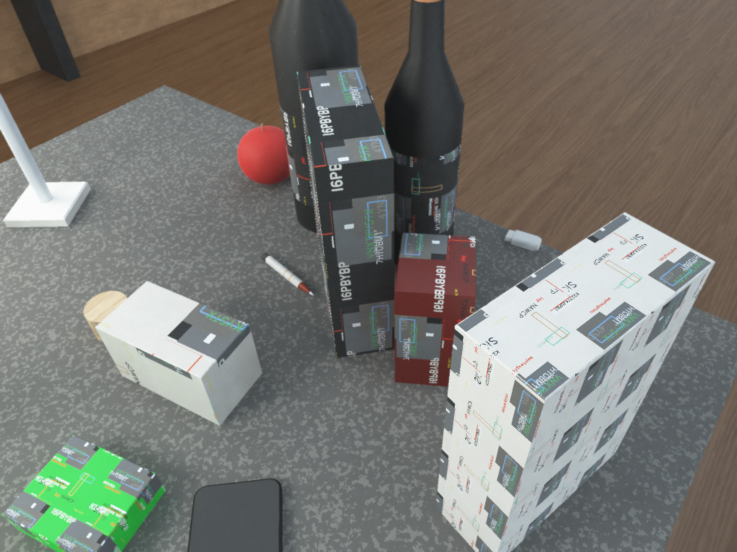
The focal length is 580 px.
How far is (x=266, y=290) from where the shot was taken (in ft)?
2.12

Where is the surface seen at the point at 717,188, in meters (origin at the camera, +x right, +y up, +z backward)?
(1.186, 0.297, -1.987)

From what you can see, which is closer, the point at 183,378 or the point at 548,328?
the point at 548,328

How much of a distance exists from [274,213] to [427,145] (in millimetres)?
268

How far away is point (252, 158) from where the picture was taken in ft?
2.43

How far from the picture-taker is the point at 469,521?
0.42m

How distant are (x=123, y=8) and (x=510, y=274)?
3.06 metres

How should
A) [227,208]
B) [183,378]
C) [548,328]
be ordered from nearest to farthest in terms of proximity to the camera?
[548,328] → [183,378] → [227,208]

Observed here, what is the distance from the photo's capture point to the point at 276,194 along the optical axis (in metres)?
0.77

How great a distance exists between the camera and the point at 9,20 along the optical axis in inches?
104.45

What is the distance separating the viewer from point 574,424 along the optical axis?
0.34 meters

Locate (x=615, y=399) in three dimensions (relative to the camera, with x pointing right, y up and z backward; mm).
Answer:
(158, -80, -374)

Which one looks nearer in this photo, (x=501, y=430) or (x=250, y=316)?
(x=501, y=430)

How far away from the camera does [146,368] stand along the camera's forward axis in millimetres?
522

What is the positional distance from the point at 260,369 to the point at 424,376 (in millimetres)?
156

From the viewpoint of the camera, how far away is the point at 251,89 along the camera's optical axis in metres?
2.62

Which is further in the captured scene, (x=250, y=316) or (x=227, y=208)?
(x=227, y=208)

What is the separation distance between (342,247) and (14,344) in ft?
1.24

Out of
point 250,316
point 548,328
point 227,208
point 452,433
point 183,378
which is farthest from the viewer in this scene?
point 227,208

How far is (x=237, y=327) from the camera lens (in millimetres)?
511

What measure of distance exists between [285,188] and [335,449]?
39.3cm

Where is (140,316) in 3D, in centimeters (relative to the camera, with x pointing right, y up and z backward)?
(-20.4, -3.6, -52.4)

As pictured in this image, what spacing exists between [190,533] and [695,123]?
2457 mm
